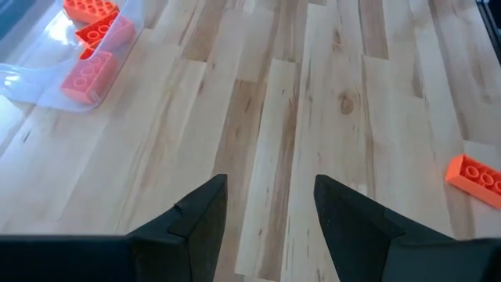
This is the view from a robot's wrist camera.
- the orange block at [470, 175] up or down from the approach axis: down
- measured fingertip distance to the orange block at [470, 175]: 11.1 inches
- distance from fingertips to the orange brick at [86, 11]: 14.9 inches
